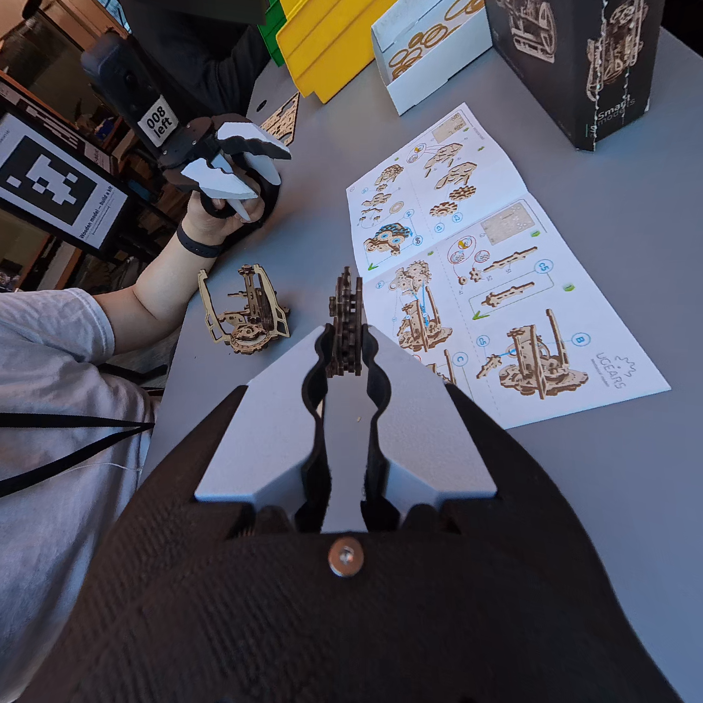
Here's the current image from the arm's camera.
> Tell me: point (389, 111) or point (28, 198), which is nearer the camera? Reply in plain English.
Between point (389, 111) and point (28, 198), the lens is nearest to point (389, 111).
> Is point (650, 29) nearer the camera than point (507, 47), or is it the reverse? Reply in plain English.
Checking point (650, 29) against point (507, 47), the one with less depth is point (650, 29).
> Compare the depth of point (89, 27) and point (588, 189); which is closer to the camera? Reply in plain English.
Looking at point (89, 27) and point (588, 189), the camera sits closer to point (588, 189).
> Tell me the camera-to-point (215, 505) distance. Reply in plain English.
In this image, the depth of point (215, 505) is roughly 6.2cm.
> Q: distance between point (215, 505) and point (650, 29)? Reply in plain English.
A straight line from point (215, 505) to point (650, 29) would be 28.1cm long.
